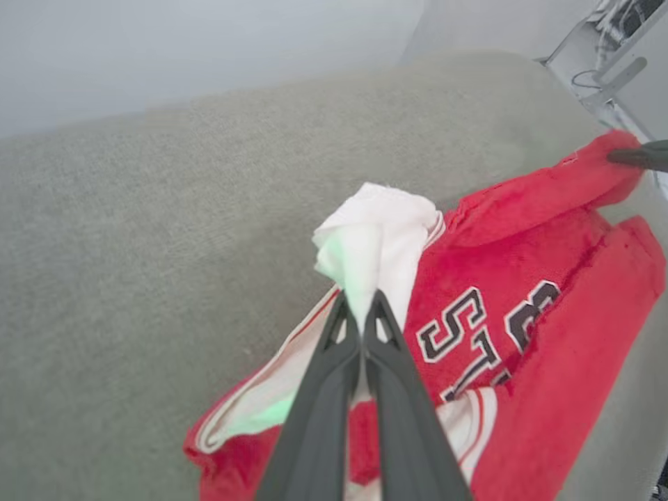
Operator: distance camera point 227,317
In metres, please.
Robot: 0.223 m
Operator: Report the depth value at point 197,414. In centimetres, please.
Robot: 19.5 cm
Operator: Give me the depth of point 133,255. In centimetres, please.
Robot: 23.3 cm
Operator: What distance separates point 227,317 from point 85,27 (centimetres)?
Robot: 30.4 cm
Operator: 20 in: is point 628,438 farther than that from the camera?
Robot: No
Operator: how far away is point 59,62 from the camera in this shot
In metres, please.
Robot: 0.329 m
